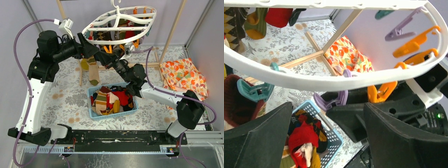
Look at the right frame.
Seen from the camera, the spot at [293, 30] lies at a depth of 75.0 cm.
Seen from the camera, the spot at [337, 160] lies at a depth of 59.8 cm.
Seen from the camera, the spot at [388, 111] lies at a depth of 17.4 cm.
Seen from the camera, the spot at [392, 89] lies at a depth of 19.2 cm.
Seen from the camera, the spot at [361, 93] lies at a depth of 19.3 cm.
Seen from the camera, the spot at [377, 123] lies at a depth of 10.7 cm.
